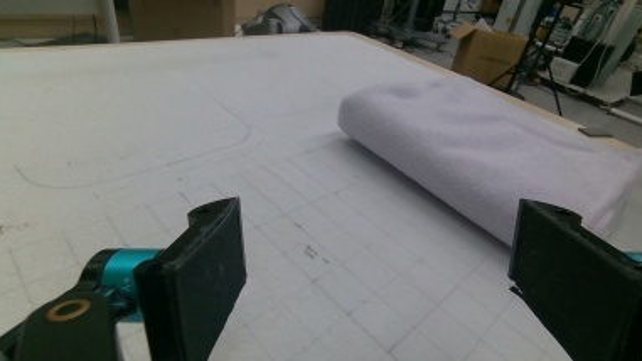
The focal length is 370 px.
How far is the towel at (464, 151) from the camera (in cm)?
24.1
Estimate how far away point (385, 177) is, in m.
0.266
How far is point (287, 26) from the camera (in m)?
2.414
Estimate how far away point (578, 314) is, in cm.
7.3
